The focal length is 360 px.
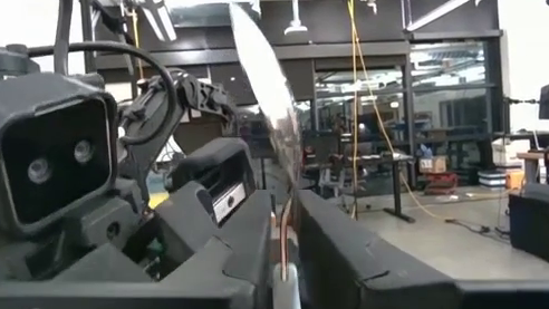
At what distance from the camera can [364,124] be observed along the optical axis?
482.8 centimetres

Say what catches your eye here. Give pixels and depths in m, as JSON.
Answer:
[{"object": "polished spoon", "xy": [263, 71], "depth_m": 0.097}]

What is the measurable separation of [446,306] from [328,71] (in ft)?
15.974

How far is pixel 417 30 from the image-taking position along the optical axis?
4994 mm

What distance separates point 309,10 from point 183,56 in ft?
5.673

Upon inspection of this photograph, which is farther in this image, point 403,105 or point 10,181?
point 403,105

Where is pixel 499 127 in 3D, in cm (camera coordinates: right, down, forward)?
(310.2, -37.4, 512.0)

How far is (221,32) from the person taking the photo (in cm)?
449.3

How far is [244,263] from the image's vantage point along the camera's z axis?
6.4 cm

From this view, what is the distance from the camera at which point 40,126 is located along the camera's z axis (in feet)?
0.386

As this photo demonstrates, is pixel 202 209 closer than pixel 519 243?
Yes

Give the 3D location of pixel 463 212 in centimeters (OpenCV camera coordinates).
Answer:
(212.2, 64.9, 417.7)

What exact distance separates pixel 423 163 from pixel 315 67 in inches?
78.10

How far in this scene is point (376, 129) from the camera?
15.881 ft

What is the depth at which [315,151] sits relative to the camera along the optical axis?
13.057 ft

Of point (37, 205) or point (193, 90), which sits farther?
point (193, 90)

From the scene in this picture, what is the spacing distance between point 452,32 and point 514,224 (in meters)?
3.059

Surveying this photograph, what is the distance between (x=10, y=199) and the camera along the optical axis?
113 mm
